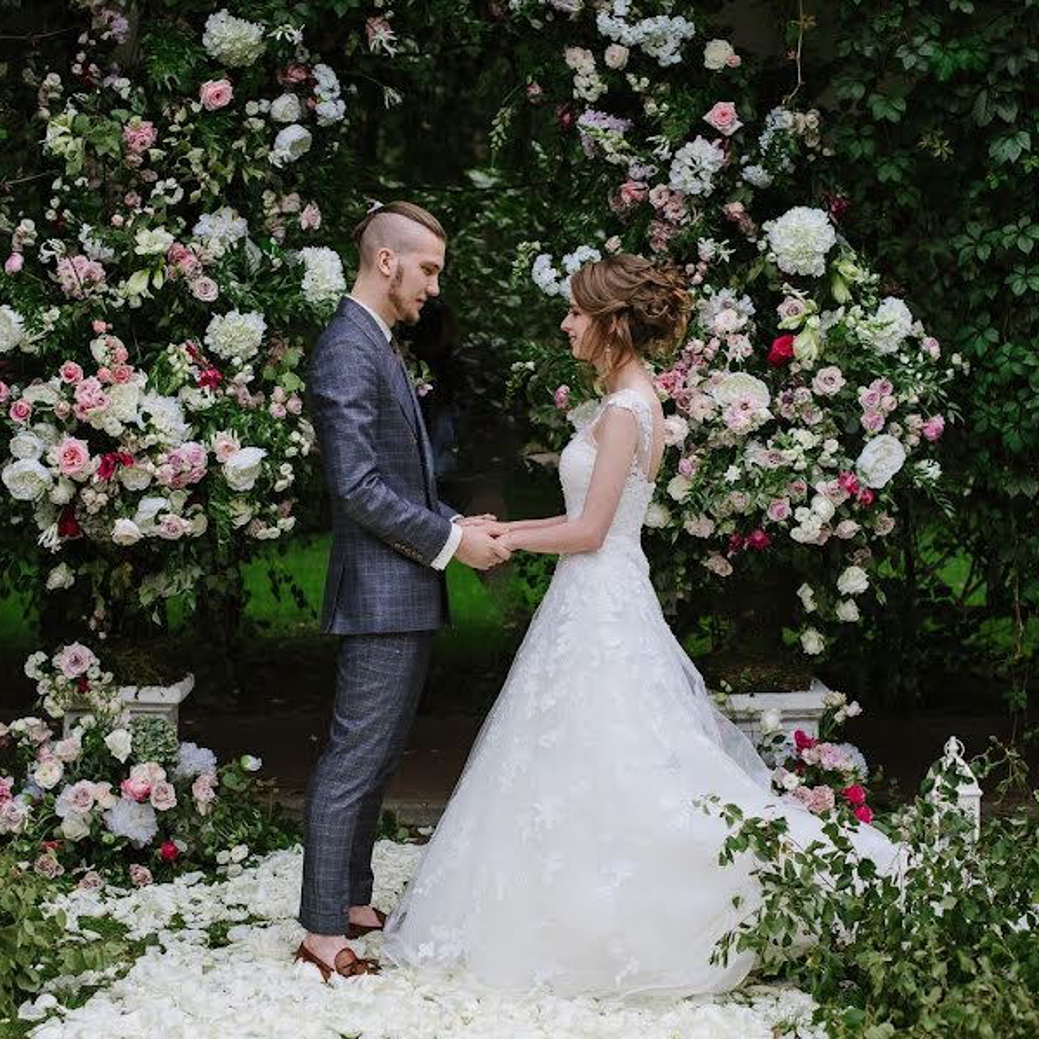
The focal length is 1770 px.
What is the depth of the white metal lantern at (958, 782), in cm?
430.5
